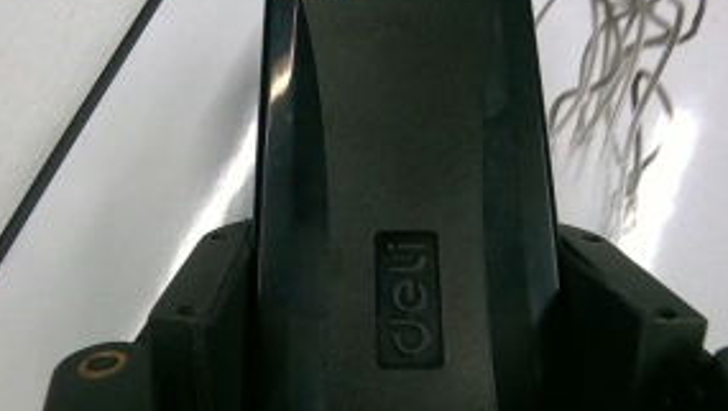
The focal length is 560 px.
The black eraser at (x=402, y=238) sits 8 cm from the camera.
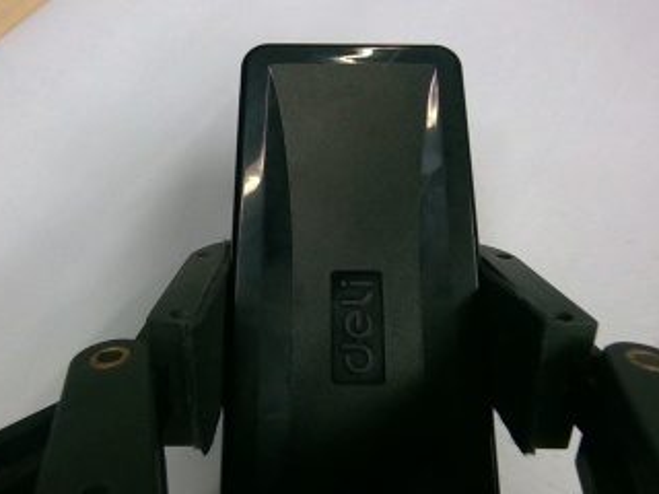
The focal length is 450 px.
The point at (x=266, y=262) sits 8 cm from the camera.
